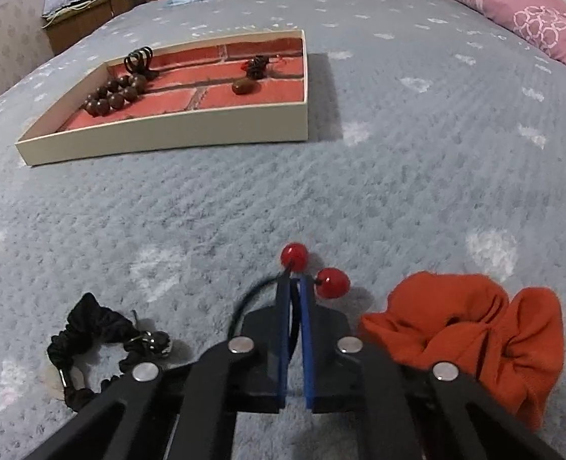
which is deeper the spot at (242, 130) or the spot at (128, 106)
The spot at (128, 106).
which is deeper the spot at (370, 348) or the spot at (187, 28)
The spot at (187, 28).
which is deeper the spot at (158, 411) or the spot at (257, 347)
The spot at (257, 347).
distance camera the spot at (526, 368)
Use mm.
86 millimetres.
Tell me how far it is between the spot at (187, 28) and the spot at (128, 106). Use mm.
474 millimetres.
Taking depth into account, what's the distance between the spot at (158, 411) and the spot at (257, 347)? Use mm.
33 millimetres.
